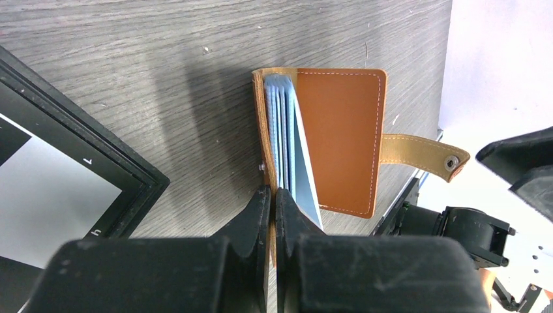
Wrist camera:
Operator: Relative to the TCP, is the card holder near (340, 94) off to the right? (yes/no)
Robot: Yes
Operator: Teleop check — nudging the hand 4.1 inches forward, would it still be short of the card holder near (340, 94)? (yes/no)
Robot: No
